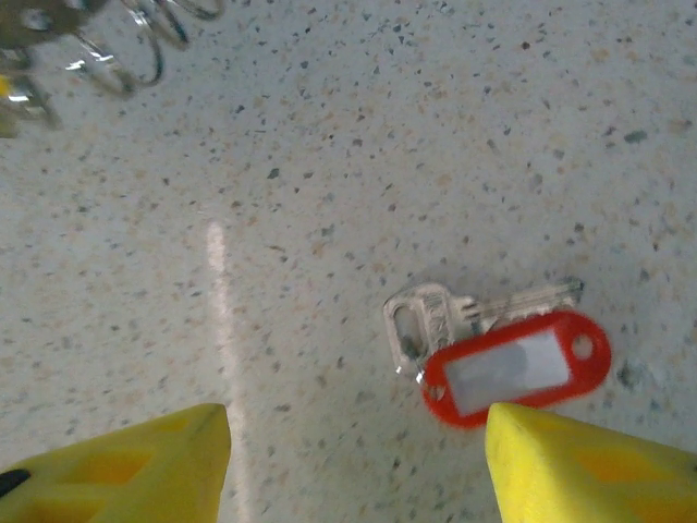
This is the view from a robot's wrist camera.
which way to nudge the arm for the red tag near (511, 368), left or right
Right.
